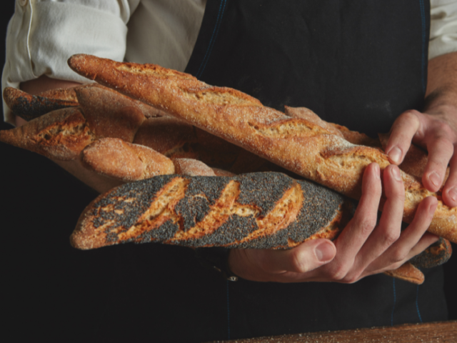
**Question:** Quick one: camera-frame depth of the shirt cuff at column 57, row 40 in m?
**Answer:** 0.449

